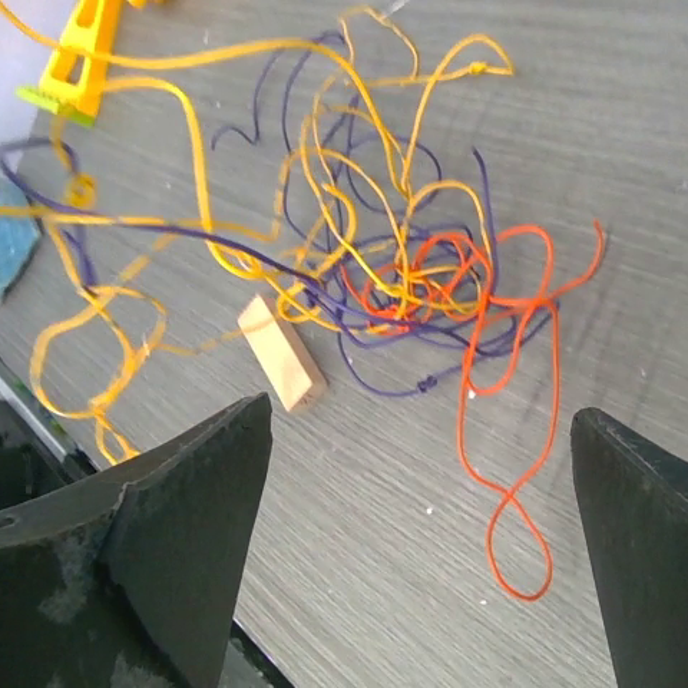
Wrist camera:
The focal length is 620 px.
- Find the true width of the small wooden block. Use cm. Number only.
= 2.8
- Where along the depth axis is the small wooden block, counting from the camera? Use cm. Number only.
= 36.0
